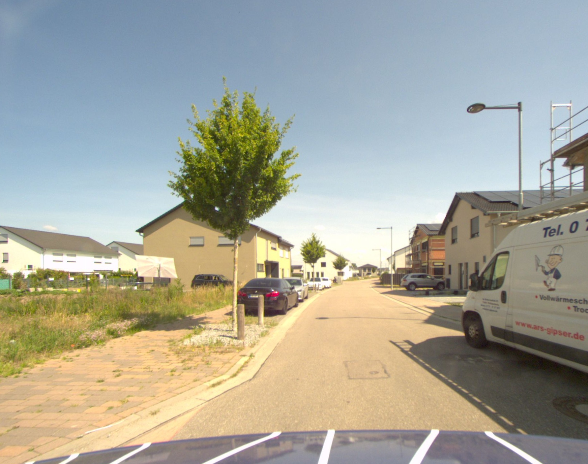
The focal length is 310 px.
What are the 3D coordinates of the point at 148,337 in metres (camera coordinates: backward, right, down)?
(-8.41, -3.81, 2.84)

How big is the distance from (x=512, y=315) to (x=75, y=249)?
6317 cm

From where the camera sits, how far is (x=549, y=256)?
12.8ft

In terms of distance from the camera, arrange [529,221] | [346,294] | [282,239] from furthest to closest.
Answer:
[282,239], [346,294], [529,221]

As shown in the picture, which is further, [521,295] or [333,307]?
[333,307]

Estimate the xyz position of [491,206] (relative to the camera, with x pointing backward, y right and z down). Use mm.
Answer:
(-18583, 12639, -1681)

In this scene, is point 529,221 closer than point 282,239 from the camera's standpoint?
Yes

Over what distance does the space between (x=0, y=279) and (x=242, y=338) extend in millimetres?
39416

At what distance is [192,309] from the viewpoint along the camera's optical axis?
13.4 m

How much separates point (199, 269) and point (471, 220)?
81.0 feet

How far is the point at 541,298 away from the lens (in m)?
3.91

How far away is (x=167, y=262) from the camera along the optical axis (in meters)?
30.4

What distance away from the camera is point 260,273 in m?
31.3

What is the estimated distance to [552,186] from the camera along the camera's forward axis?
35.9 ft

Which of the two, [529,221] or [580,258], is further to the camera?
[529,221]

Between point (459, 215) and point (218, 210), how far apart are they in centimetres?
2153

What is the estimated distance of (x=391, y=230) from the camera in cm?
3071

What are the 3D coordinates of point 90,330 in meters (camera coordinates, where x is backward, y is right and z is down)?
(-7.88, -4.89, 2.45)

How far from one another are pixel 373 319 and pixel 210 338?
6.01m

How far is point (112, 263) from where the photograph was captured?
6146cm

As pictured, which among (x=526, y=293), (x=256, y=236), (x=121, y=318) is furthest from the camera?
(x=256, y=236)

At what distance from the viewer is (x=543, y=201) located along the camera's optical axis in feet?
38.3

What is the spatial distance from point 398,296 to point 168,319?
16.1 meters
